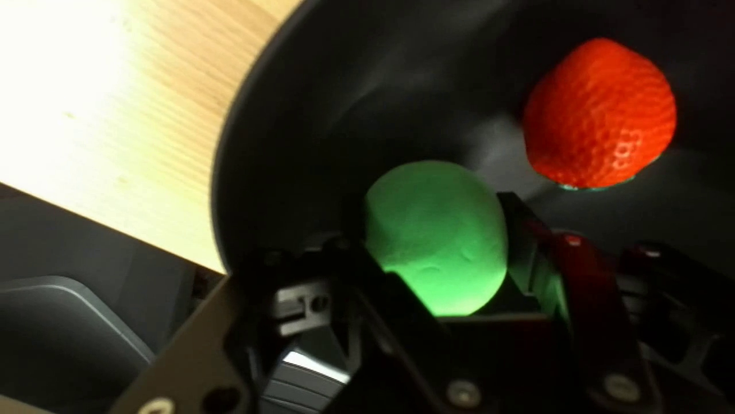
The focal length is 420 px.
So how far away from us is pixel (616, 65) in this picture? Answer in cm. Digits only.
13.6
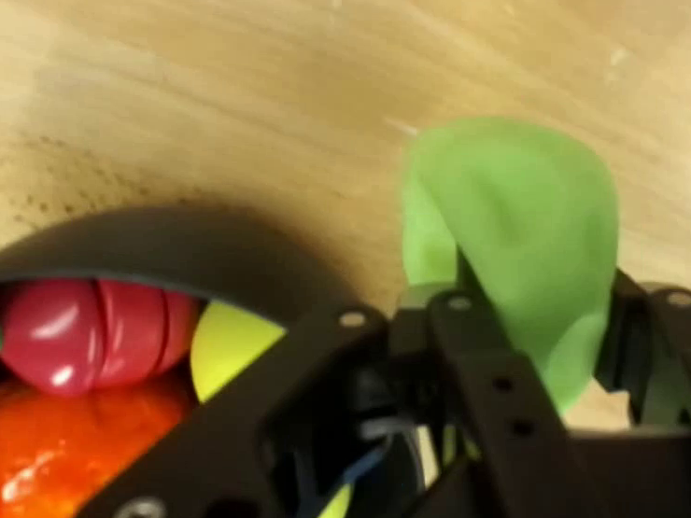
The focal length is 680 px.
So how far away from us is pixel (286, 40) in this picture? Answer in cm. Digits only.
18.6
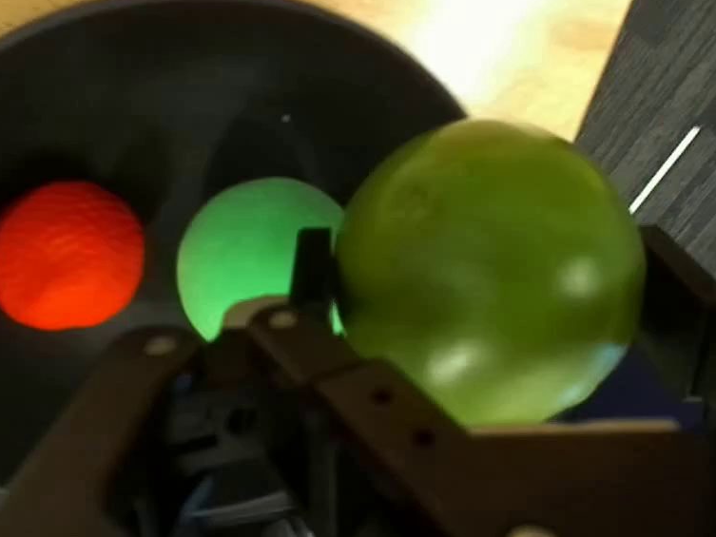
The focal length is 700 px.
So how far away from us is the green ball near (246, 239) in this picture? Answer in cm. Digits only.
20.3
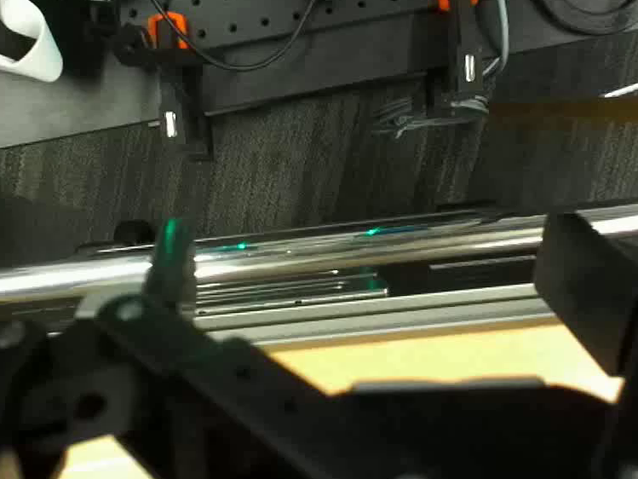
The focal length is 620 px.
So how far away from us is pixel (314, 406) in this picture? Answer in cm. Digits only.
8.2
